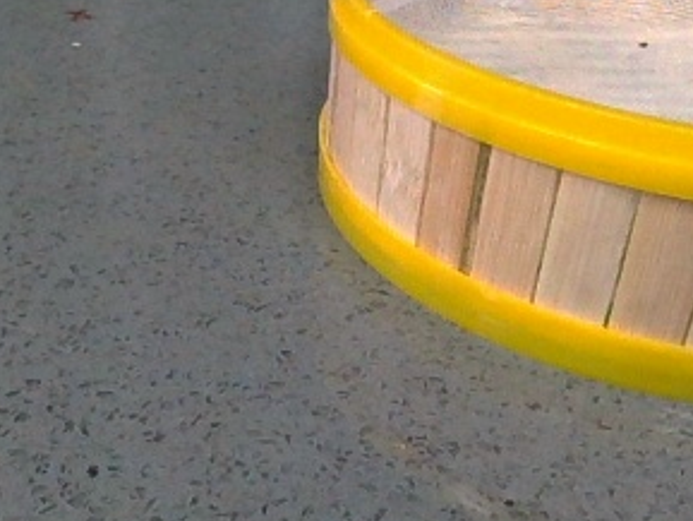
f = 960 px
Which is closer to where the photo was taken from, the spot at pixel [32, 157] or the spot at pixel [389, 44]? Answer: The spot at pixel [389, 44]
Which is closer to where the photo was taken from, the spot at pixel [468, 13] or the spot at pixel [65, 349]? Answer: The spot at pixel [65, 349]
Which is closer to where the photo was taken from, the spot at pixel [332, 392] or the spot at pixel [252, 505]? Answer: The spot at pixel [252, 505]
